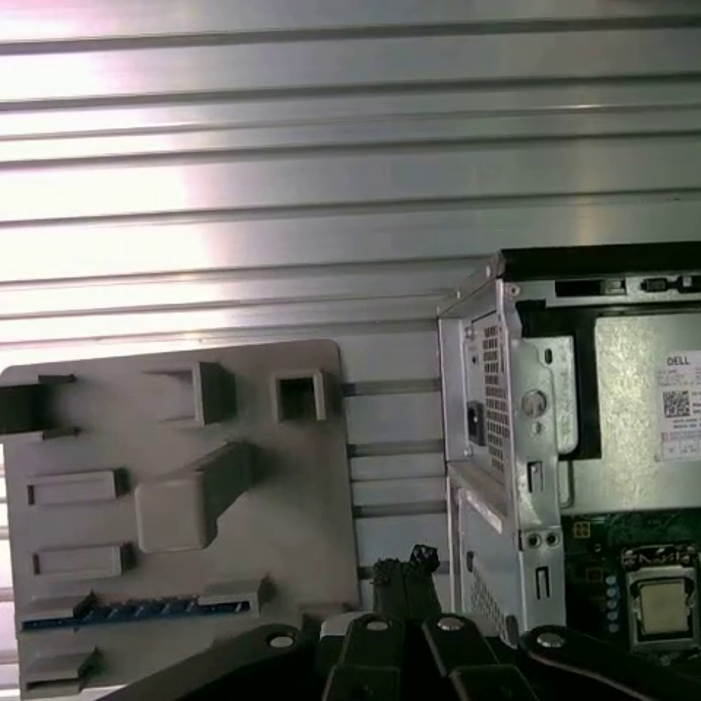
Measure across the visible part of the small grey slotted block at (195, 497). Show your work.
Real span: about 3.2 cm
Edge pixels: (181, 468), (214, 538)
Span in the image = sqrt((214 - 181)^2 + (538 - 468)^2) = 77 px
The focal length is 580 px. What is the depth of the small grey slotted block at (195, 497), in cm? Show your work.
Distance from the camera = focal length * real span / span in the image = 580 * 3.2 / 77 = 24.1 cm
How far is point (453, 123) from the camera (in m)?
0.384
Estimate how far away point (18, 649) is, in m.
0.362
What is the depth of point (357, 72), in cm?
38.3
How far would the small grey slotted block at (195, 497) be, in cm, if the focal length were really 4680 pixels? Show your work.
Distance from the camera = focal length * real span / span in the image = 4680 * 3.2 / 77 = 194.5 cm
